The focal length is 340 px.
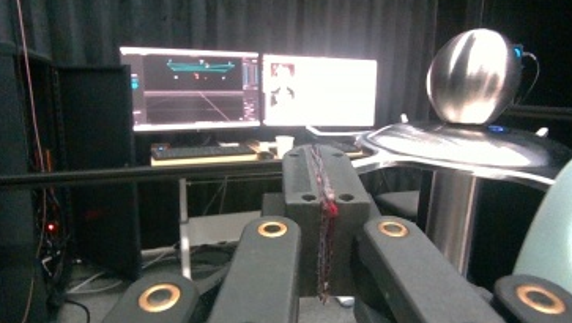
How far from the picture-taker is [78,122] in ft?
5.343

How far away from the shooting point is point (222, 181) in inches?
76.51

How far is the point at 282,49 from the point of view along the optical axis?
6.759 feet

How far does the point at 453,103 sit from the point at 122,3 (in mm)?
1987

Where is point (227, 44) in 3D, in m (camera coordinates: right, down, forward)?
(-0.333, -0.663, 1.946)

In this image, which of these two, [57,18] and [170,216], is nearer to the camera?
[57,18]

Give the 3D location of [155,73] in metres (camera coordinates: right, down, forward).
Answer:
(-0.557, -0.375, 1.446)

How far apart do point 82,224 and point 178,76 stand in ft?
3.199

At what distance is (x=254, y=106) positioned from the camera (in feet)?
5.375

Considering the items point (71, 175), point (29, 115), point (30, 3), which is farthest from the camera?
point (30, 3)

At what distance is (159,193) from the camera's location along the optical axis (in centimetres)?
199.6

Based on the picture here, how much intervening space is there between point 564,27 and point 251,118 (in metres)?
1.223

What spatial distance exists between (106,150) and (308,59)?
104.4cm

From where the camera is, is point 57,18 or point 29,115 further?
point 57,18

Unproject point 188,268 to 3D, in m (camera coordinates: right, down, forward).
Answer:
(-0.494, 0.541, 1.712)

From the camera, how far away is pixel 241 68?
1583mm

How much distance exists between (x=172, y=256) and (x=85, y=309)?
0.518 m

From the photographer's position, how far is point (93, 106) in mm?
1535

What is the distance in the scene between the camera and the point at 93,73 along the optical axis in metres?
1.489

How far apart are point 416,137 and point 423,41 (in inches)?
102.22

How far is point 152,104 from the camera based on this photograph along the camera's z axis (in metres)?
1.461

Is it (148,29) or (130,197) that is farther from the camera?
(148,29)

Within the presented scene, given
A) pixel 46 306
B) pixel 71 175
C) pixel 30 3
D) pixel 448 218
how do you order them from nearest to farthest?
pixel 448 218 < pixel 71 175 < pixel 46 306 < pixel 30 3
